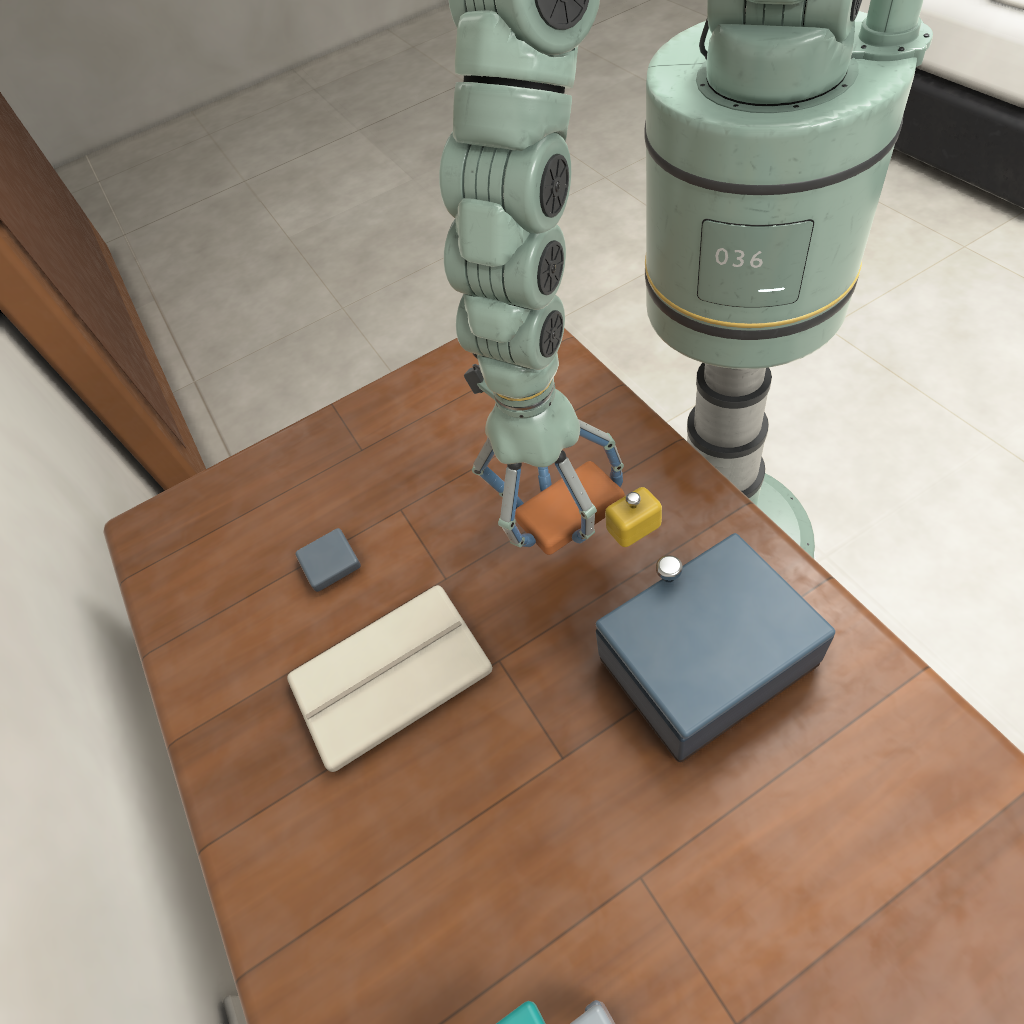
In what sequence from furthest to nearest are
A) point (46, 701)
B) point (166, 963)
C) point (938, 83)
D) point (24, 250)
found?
1. point (938, 83)
2. point (24, 250)
3. point (46, 701)
4. point (166, 963)

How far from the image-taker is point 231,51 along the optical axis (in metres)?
3.818

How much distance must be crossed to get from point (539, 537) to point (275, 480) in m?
0.480

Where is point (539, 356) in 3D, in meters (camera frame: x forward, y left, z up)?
(0.610, -0.023, 0.132)

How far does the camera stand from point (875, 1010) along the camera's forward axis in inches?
24.79

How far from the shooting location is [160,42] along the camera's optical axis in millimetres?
3637

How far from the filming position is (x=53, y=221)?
2122mm

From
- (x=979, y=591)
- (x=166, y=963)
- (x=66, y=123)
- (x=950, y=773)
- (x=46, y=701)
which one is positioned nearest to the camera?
(x=950, y=773)

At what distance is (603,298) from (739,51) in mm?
1802

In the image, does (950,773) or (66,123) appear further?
(66,123)

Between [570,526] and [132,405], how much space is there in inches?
57.52

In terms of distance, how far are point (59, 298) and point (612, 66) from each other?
113.89 inches

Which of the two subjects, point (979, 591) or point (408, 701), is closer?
point (408, 701)

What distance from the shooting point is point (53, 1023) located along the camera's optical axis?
0.623m

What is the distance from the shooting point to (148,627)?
978 millimetres

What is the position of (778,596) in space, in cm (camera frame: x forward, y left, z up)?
(76.4, -28.3, -9.0)

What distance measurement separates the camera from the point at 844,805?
725mm

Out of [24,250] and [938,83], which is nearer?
[24,250]

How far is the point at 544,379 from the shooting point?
645mm

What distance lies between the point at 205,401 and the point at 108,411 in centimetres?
73.4

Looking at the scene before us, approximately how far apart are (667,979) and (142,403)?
180.7 centimetres

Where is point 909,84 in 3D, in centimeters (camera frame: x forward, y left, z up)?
(76.1, -42.0, 45.2)

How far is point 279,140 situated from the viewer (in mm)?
3554
